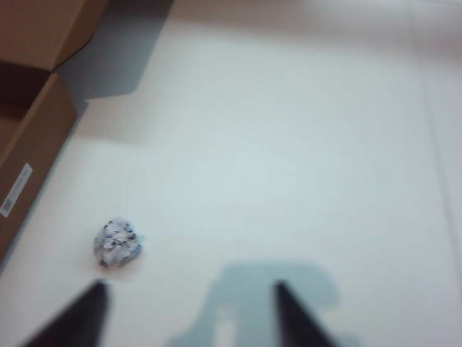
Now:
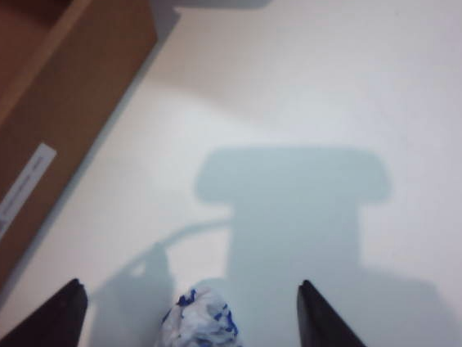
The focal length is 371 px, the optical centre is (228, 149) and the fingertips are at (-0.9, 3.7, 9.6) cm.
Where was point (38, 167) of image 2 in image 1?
[25, 175]
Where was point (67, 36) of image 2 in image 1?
[29, 122]
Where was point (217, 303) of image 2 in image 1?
[123, 222]
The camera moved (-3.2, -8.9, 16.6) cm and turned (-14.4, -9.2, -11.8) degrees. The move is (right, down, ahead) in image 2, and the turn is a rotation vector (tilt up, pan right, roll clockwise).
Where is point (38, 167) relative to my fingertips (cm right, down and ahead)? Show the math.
Match in image 1: (25, 175)
Lens distortion: small
With the camera's turn undone = (25, 175) rotated by (14.4, 9.2, 11.8) degrees = (101, 48)
Parallax in y = 48 − 167 = -119 px
Pixels from centre = 48 − 149 = -101 px
Depth = (focal length × move down − pixels from centre × move ahead) / parallax = (371 × (-8.9) − (-101) × 16.6) / (-119) = (-3301.9 − (-1676.6)) / (-119) = -1625.3 / (-119) = 13.7 cm
Right of the camera = (x − centre x) × depth / focal length = (38 − 228) × 13.7 / 371 = -7.0 cm
Down from the camera = (y − centre y) × depth / focal length = (167 − 149) × 13.7 / 371 = 0.7 cm
Offset = (right, down, depth) − fingertips = (-7.0, 0.7, 13.7) − (-0.9, 3.7, 9.6) = (-6.1, -3.0, 4.1) cm
Would closing now pinch that exact spot? no
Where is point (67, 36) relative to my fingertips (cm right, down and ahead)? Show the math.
Match in image 1: (29, 122)
Lens distortion: too large to triangulate
Depth by eye ≈ 12.6 cm
Right of the camera = (x − centre x) × depth / focal length = (67 − 228) × 12.6 / 371 = -5.5 cm
Down from the camera = (y − centre y) × depth / focal length = (36 − 149) × 12.6 / 371 = -3.8 cm
Offset = (right, down, depth) − fingertips = (-5.5, -3.8, 12.6) − (-0.9, 3.7, 9.6) = (-4.6, -7.5, 3.0) cm
Would closing now pinch that exact spot? no
